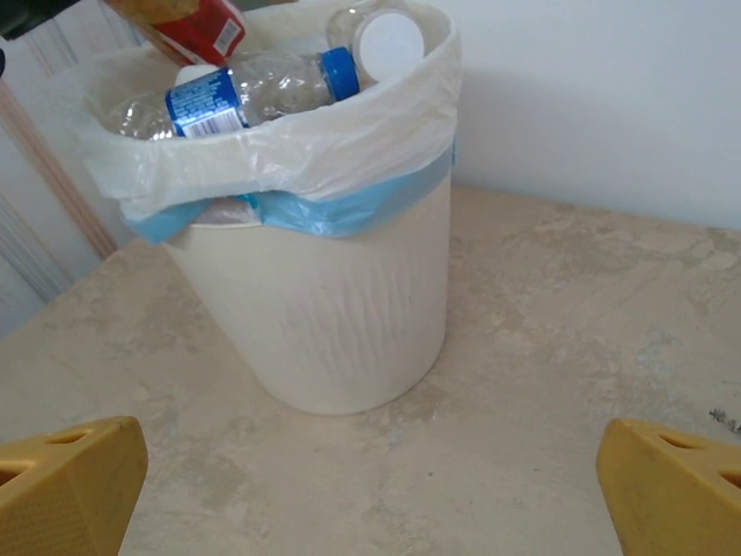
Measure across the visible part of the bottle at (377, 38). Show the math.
Actual size ≈ 4.0 cm
Opposite edges: (349, 49), (417, 23)
Size in the image = sqrt((417 - 349)^2 + (49 - 23)^2) = 73 px
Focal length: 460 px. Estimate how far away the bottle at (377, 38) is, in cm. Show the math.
Depth = focal length * actual size / size in the image = 460 * 4.0 / 73 = 25.2 cm
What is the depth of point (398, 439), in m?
0.411
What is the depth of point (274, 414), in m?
0.451
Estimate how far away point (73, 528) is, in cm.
7.4
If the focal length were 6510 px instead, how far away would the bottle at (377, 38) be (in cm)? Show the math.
Depth = focal length * actual size / size in the image = 6510 * 4.0 / 73 = 356.7 cm
